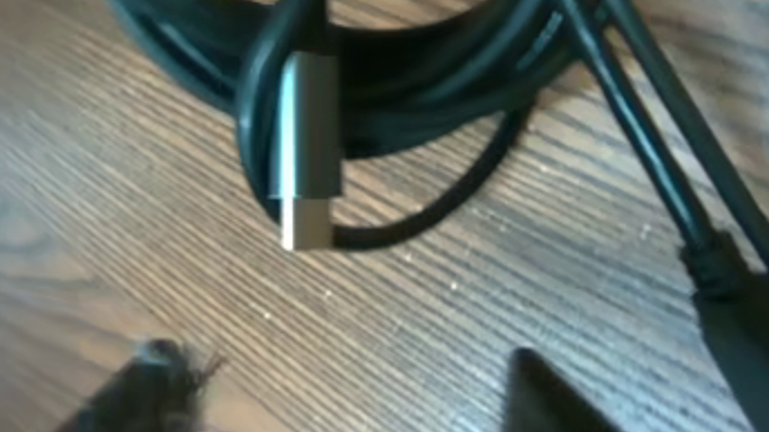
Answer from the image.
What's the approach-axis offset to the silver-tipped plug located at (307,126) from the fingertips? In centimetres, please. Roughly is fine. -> About 2 cm.
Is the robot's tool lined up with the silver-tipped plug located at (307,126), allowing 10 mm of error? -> No.
